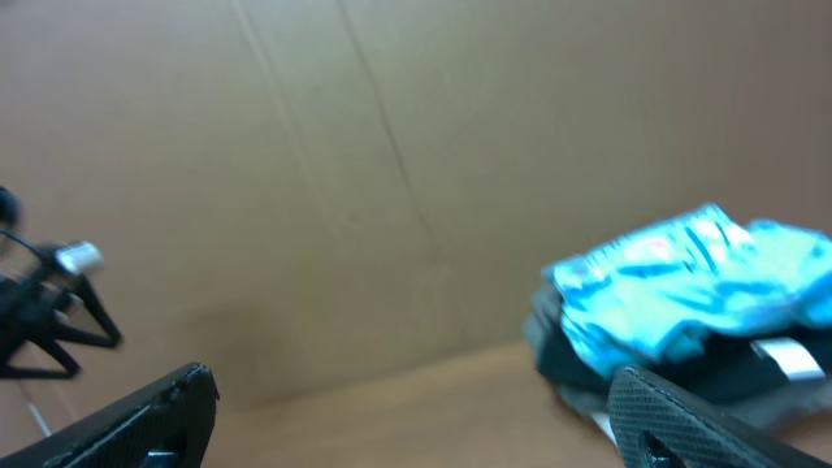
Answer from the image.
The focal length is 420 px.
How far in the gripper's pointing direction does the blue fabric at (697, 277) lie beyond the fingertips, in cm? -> 24.8 centimetres
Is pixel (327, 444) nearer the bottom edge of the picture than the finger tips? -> yes
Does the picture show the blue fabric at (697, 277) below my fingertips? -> no
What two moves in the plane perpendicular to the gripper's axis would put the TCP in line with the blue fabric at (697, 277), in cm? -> right by 24.9 centimetres, down by 11.8 centimetres
